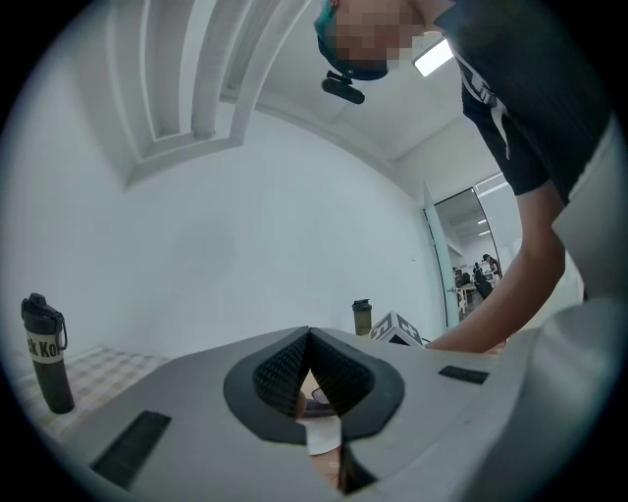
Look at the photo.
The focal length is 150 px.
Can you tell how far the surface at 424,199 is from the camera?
I'd estimate 200 cm.
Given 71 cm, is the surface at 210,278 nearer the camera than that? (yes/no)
yes
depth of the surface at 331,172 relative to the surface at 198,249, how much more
Estimated 57 cm.
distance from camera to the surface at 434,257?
Somewhere near 192 cm.
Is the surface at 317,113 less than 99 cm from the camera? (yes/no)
no
